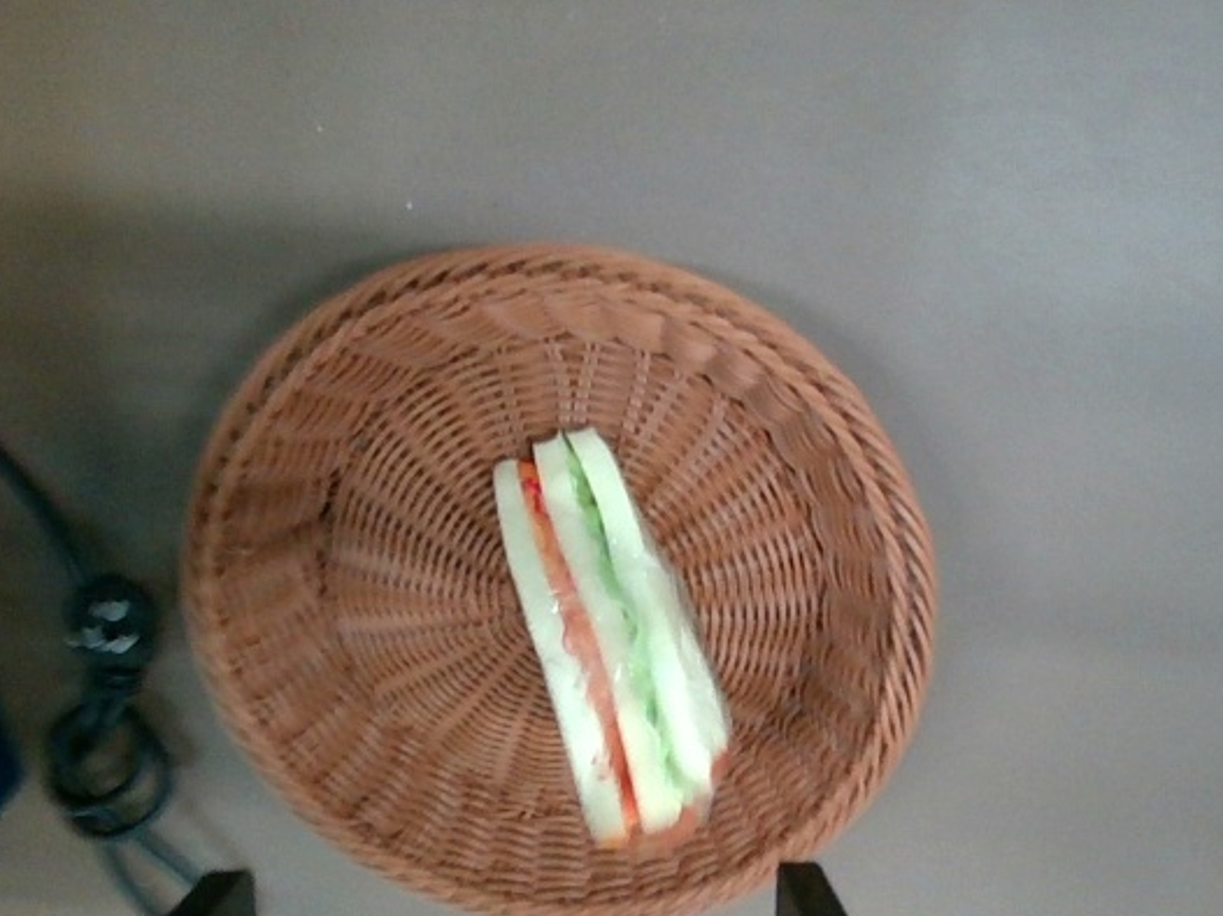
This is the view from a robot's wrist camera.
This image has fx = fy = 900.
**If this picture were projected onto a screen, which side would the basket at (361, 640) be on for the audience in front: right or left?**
Left

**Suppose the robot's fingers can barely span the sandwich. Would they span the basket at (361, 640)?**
No

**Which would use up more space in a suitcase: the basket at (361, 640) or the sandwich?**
The basket

